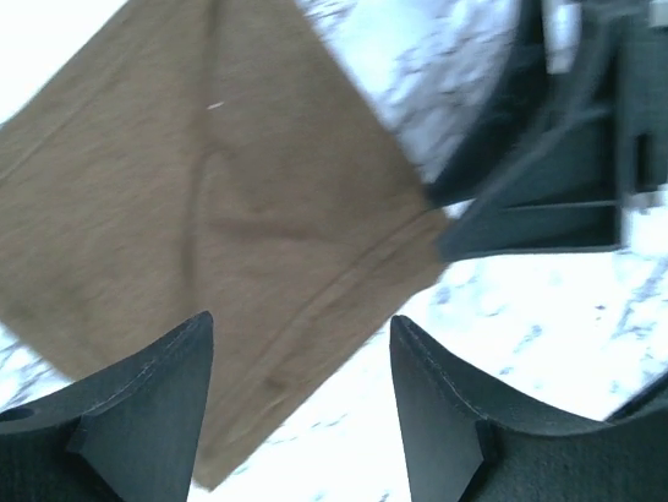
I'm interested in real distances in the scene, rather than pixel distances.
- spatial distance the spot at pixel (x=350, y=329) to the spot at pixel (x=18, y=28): 0.251 m
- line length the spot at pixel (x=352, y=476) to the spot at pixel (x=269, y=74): 0.284 m
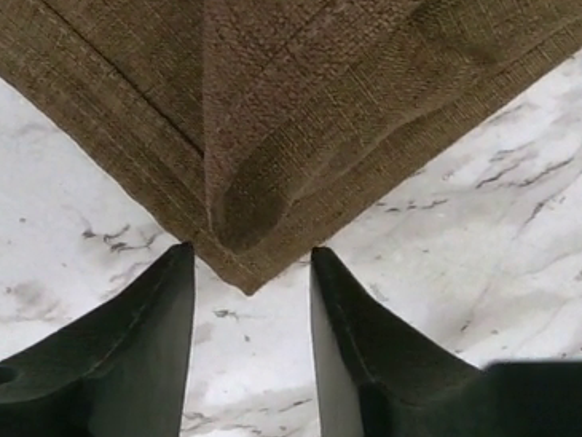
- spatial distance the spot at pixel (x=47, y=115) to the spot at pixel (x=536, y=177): 0.147 m
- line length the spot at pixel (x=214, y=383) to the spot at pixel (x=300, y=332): 0.041 m
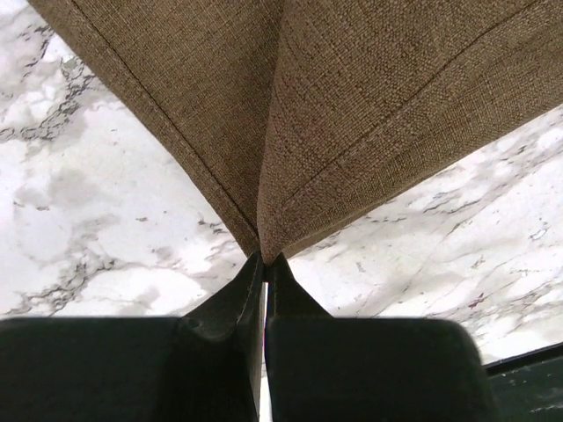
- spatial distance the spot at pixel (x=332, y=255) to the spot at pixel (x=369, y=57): 0.117 m
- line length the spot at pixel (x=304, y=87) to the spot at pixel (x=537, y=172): 0.136 m
